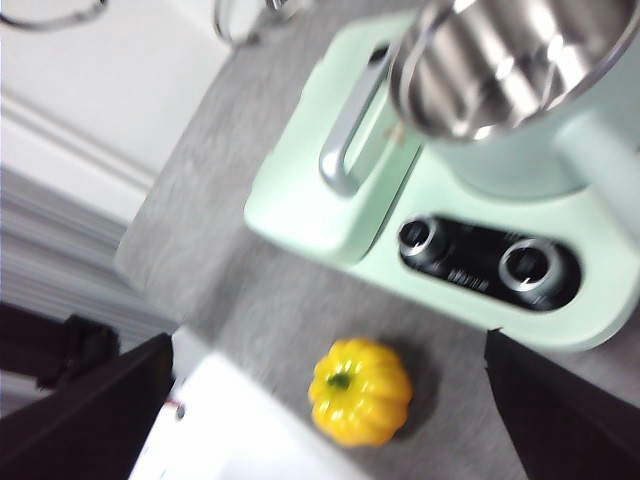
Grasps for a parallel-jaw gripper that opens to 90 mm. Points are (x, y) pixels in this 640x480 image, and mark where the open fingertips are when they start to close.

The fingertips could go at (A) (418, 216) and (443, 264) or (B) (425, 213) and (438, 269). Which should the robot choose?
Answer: A

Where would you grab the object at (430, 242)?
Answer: [[409, 270], [449, 220]]

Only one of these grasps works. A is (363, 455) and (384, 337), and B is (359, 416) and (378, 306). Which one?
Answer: A

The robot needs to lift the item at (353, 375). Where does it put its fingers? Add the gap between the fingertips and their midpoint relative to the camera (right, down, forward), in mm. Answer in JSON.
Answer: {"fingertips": [[348, 451], [377, 337]], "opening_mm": 90, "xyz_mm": [29, 124, 365]}

